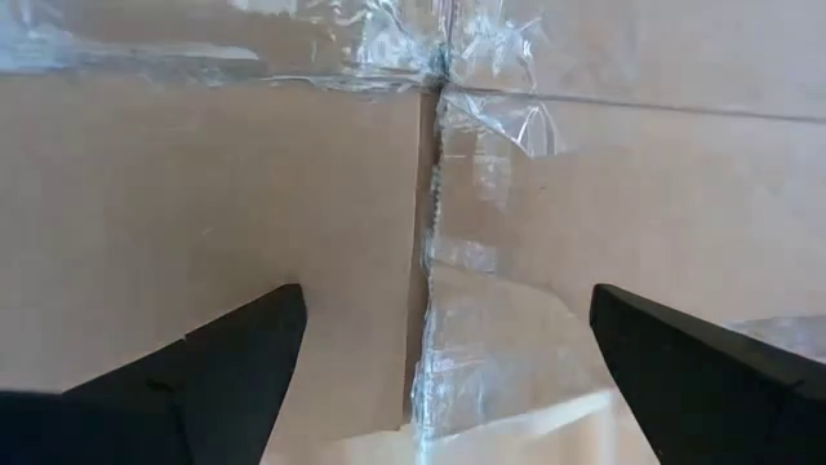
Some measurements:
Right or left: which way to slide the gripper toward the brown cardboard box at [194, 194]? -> Left
